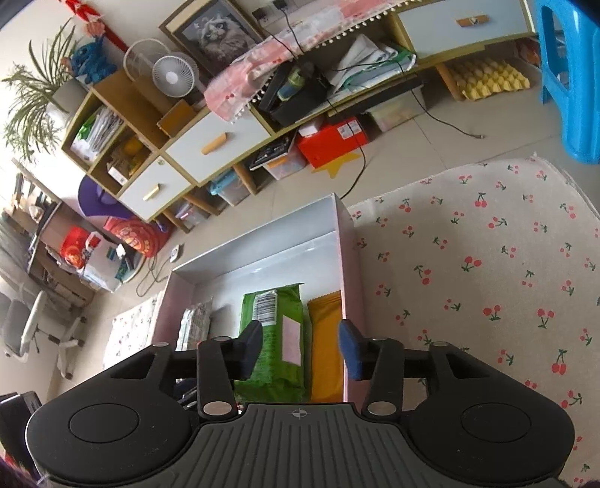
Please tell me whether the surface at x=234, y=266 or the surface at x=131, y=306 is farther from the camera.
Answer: The surface at x=131, y=306.
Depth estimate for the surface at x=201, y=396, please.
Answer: Approximately 61 mm.
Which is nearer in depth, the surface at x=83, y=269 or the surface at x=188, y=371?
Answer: The surface at x=188, y=371.
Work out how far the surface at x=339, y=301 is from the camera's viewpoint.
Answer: Approximately 227 mm.
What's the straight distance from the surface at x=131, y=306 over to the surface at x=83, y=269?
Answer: Approximately 516 mm.
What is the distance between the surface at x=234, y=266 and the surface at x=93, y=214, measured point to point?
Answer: Approximately 1254 mm.
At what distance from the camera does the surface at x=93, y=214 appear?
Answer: Approximately 1117 mm.
